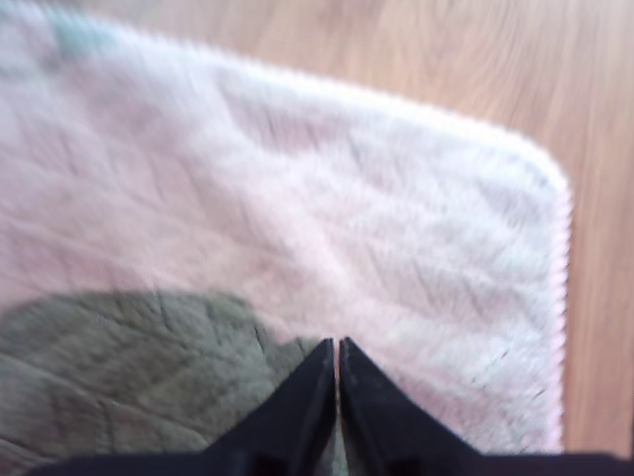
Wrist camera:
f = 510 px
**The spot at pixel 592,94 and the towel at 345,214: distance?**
About 5 inches.

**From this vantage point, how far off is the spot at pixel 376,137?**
Roughly 8 inches from the viewpoint.

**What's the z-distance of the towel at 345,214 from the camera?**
Close to 8 inches.

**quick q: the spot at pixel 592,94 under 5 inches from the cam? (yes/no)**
no

